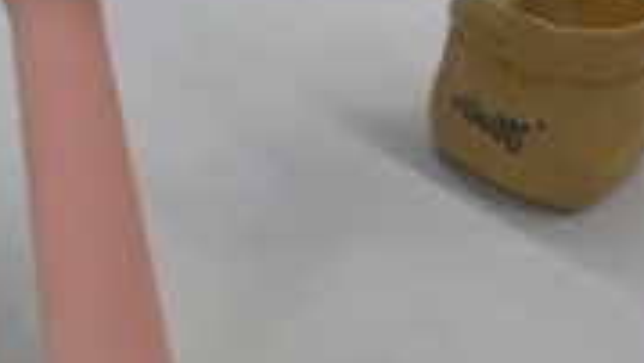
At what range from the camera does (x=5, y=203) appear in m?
0.320

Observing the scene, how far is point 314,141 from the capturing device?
341 millimetres

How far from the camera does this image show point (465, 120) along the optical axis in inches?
11.71

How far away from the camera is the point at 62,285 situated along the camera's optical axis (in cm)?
16.6

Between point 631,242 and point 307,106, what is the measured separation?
0.491 feet

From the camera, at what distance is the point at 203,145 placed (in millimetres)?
343

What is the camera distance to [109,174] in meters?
0.165

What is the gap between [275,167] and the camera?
0.330 m

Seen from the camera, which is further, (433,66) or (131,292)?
(433,66)

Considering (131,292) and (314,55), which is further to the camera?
(314,55)

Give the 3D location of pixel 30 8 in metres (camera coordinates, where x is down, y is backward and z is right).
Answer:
(-0.036, -0.159, -0.061)

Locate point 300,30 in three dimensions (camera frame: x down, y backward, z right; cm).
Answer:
(-8.0, -41.6, -1.2)

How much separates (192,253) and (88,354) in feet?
0.411

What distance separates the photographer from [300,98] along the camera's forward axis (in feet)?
1.201

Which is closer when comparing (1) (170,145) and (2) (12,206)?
(2) (12,206)

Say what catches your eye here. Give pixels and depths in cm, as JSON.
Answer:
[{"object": "brush handle", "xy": [84, 213], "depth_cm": 16.4}]

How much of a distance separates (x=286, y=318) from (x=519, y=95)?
0.110 meters

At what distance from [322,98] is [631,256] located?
0.494ft
